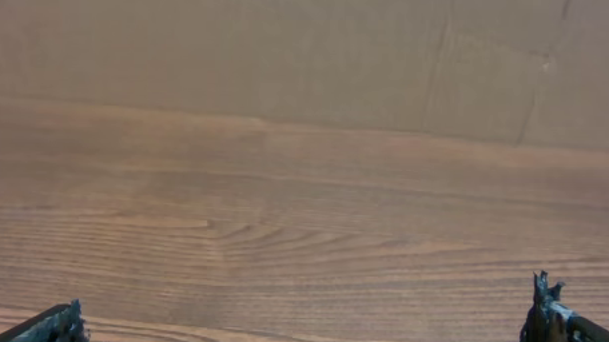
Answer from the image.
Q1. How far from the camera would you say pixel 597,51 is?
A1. 0.572 m from the camera.

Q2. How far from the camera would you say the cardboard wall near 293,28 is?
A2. 0.563 m from the camera.

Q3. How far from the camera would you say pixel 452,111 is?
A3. 0.613 m from the camera.

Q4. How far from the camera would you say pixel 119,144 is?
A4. 0.517 m from the camera.

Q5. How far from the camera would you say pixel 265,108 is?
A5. 0.613 m from the camera.

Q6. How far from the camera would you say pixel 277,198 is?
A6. 0.446 m from the camera.

